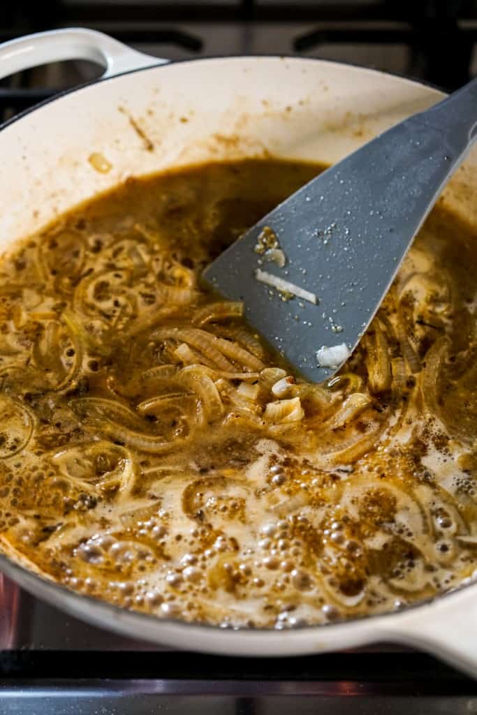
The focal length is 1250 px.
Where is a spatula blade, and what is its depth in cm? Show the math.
Position in the image: (336, 246)
Opposite edges: (264, 336), (436, 130)
Apparent size = sqrt((436 - 264)^2 + (336 - 130)^2) = 268 px
True size: about 11.2 cm
Depth = focal length * true size / apparent size = 1250 * 11.2 / 268 = 52.2 cm
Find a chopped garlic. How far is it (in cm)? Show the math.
Position in the image: (285, 286)
Opposite edges: (255, 272), (317, 300)
Apparent size = sqrt((317 - 255)^2 + (300 - 272)^2) = 68 px
True size: about 2.8 cm
Depth = focal length * true size / apparent size = 1250 * 2.8 / 68 = 51.5 cm
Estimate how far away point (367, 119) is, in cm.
56.9
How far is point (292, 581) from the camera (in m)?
0.430
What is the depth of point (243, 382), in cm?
48.8
